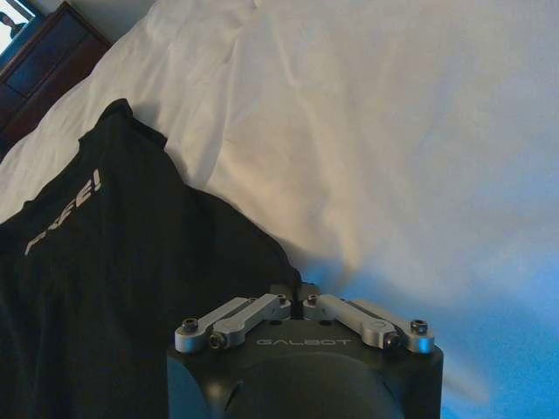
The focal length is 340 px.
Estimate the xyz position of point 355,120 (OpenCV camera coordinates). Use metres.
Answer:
(0.067, -0.076, 0.283)

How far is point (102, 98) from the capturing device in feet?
2.95

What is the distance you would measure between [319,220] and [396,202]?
5.8 cm

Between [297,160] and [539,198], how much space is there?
0.576 ft

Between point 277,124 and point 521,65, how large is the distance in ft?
0.66

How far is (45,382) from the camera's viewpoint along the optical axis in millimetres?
303

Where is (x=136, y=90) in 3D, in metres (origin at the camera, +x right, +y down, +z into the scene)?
(-0.282, -0.249, 0.694)

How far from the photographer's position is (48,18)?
2421mm

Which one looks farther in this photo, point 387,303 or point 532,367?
point 387,303

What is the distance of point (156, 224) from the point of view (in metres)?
0.34

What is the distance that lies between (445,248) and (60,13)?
3.11 metres

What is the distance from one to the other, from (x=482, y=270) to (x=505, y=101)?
0.368 feet

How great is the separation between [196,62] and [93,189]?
27.8 cm

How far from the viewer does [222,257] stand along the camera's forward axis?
0.929ft

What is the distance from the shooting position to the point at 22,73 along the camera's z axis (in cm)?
251.0

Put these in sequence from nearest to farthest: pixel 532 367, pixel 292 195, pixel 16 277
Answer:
pixel 532 367 → pixel 292 195 → pixel 16 277

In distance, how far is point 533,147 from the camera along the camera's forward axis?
19.6 cm

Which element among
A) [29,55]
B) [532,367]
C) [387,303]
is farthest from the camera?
[29,55]

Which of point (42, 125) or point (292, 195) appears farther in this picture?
point (42, 125)

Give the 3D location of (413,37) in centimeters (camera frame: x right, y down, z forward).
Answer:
(11.7, -14.8, 28.7)

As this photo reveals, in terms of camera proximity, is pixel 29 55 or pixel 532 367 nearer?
pixel 532 367

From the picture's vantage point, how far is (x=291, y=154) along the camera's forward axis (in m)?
0.31

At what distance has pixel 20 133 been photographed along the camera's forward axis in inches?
105.75
